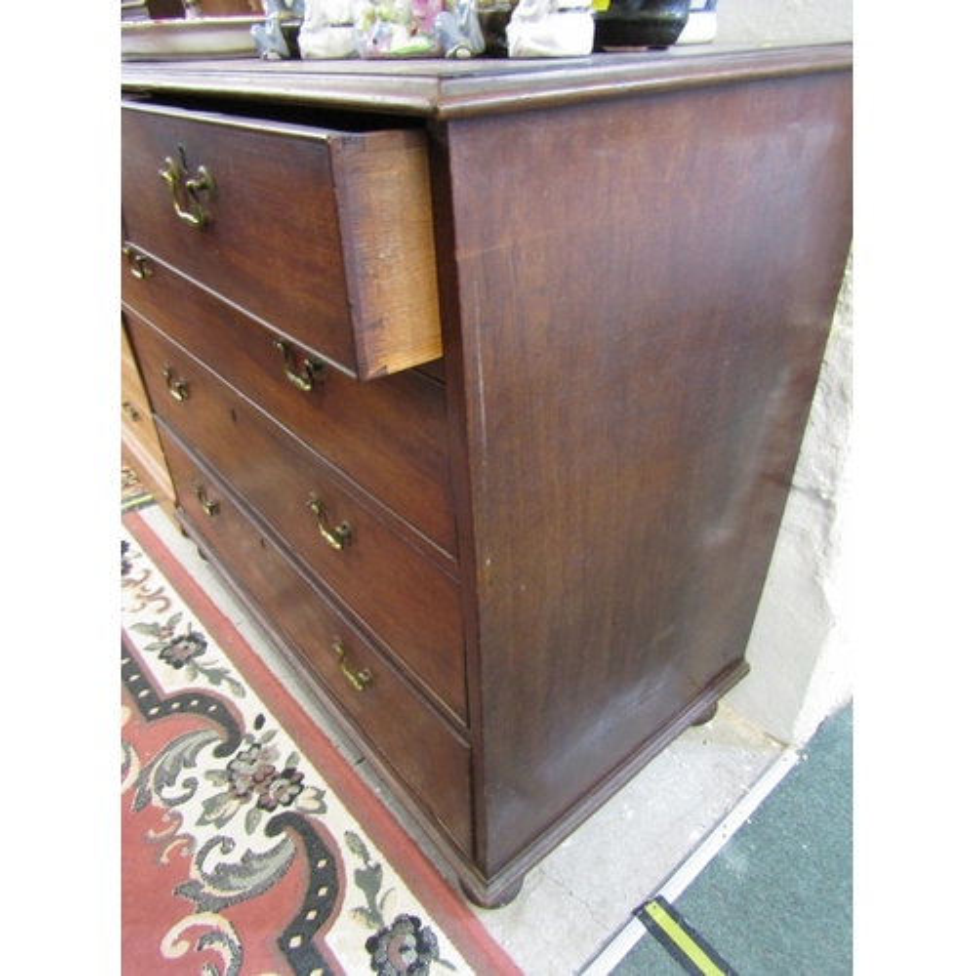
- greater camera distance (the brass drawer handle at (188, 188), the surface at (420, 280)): brass drawer handle at (188, 188)
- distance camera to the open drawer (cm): 83
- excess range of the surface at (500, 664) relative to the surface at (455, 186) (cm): 29
